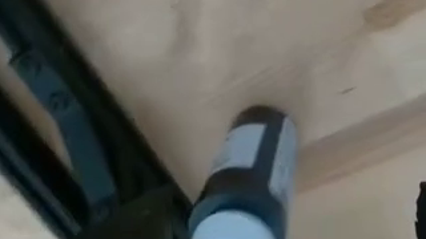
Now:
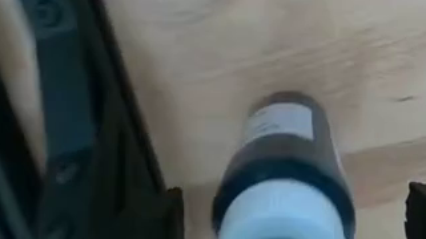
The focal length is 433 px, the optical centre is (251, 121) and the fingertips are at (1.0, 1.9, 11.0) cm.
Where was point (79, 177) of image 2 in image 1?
[113, 213]
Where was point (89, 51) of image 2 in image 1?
[96, 120]
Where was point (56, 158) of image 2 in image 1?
[94, 204]
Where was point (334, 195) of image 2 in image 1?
[264, 214]
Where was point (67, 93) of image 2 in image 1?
[88, 155]
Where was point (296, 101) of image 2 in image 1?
[254, 120]
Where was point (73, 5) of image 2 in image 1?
[73, 91]
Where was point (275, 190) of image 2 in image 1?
[220, 221]
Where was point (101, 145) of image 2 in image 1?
[120, 190]
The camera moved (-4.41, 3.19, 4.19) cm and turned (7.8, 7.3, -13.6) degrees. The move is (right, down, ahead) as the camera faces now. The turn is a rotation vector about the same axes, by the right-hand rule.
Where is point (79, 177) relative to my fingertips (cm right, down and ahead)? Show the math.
Same point in image 1: (113, 213)
Lens distortion: small
Without the rotation = (113, 213) rotated by (-7.8, -7.3, 13.6) degrees = (16, 237)
Disparity in x = 16 − 79 = -63 px
Pixels from centre = 16 − 251 = -235 px
Depth = (focal length × move right − pixels from centre × move ahead) ÷ disparity = (433 × (-4.41) − (-235) × 4.19) ÷ (-63) = (-1909.53 − (-984.65)) ÷ (-63) = -924.88 ÷ (-63) = 14.7 cm
Right of the camera = (x − centre x) × depth ÷ focal length = (79 − 251) × 14.7 ÷ 433 = -5.8 cm
Down from the camera = (y − centre y) × depth ÷ focal length = (177 − 121) × 14.7 ÷ 433 = 1.9 cm
From the fingertips = (right, down, depth) − fingertips = (-5.8, 1.9, 14.7) − (1.0, 1.9, 11.0) = (-6.8, 0.0, 3.7) cm
Between the fingers? no
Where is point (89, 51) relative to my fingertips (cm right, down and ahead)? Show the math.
Same point in image 1: (96, 120)
Lens distortion: small
Without the rotation = (96, 120) rotated by (-7.8, -7.3, 13.6) degrees = (28, 135)
Disparity in y = 135 − 51 = 84 px
Pixels from centre = 135 − 121 = 14 px
Depth = (focal length × move down − pixels from centre × move ahead) ÷ disparity = (433 × 3.19 − 14 × 4.19) ÷ 84 = (1381.27 − 58.66) ÷ 84 = 1322.61 ÷ 84 = 15.7 cm
Right of the camera = (x − centre x) × depth ÷ focal length = (89 − 251) × 15.7 ÷ 433 = -5.9 cm
Down from the camera = (y − centre y) × depth ÷ focal length = (51 − 121) × 15.7 ÷ 433 = -2.5 cm
From the fingertips = (right, down, depth) − fingertips = (-5.9, -2.5, 15.7) − (1.0, 1.9, 11.0) = (-6.9, -4.4, 4.7) cm
Between the fingers? no
